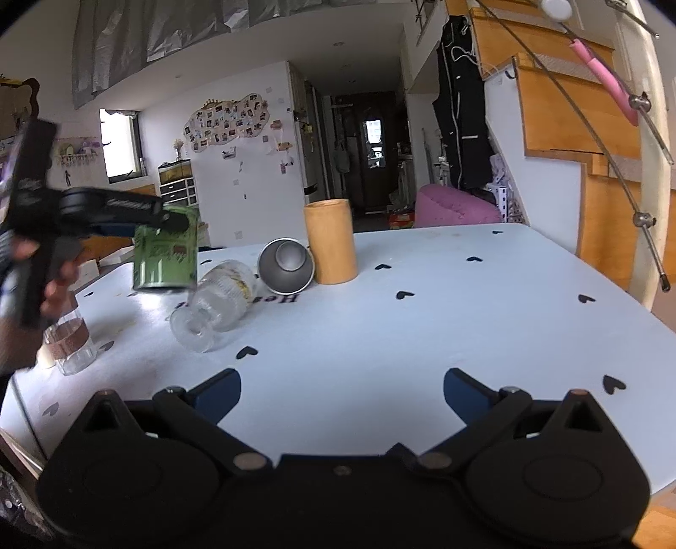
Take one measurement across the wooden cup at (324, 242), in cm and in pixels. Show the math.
Real size: about 6.5 cm
Opposite edges: (309, 245), (353, 238)
Size in the image = sqrt((353 - 309)^2 + (245 - 238)^2) = 45 px
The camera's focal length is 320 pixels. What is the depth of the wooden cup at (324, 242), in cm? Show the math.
Distance = focal length * real size / size in the image = 320 * 6.5 / 45 = 46.2 cm
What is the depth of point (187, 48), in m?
1.44
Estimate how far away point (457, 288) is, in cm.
40.5
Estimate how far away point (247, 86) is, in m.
2.31
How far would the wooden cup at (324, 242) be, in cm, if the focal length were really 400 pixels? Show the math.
Distance = focal length * real size / size in the image = 400 * 6.5 / 45 = 57.8 cm
